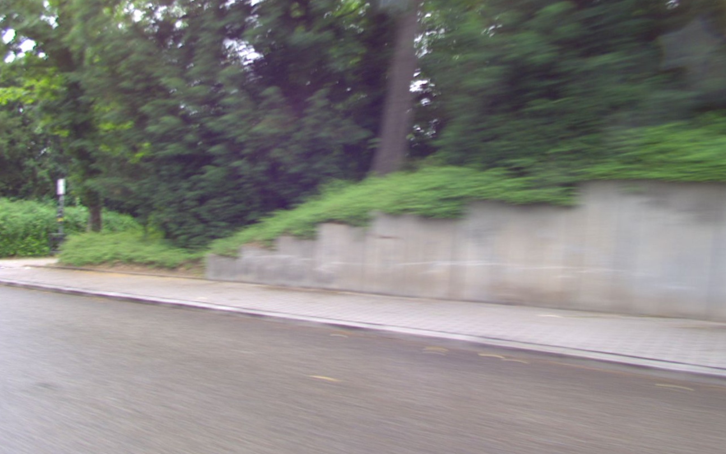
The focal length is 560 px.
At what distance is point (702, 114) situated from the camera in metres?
7.48

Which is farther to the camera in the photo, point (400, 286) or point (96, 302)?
point (96, 302)

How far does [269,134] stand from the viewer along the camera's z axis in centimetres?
1076

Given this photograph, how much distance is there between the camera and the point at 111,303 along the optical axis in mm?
9487

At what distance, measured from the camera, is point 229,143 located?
458 inches

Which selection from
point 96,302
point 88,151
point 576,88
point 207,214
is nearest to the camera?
point 576,88

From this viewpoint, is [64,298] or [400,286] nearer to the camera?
[400,286]

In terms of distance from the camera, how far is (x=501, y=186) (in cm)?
814

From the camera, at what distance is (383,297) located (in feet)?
29.7

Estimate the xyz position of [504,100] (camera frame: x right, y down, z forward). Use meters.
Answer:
(2.20, -1.94, 9.03)

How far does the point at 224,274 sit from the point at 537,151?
6.54 metres

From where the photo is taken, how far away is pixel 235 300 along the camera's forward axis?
9.01m

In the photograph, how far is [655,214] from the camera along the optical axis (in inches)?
279

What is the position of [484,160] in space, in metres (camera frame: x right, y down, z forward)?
(1.76, -0.95, 8.39)

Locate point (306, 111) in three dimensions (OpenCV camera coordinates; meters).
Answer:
(-1.27, -2.51, 12.43)

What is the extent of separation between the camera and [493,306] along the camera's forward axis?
8.13 meters

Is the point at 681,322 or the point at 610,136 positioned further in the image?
the point at 610,136

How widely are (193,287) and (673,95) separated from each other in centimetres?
837

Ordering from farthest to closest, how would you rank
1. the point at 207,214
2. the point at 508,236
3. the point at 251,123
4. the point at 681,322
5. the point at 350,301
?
1. the point at 207,214
2. the point at 251,123
3. the point at 350,301
4. the point at 508,236
5. the point at 681,322

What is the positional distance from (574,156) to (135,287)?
322 inches

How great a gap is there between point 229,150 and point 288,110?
1.49 metres

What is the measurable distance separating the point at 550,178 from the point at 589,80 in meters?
1.28

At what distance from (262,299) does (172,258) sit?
4773mm
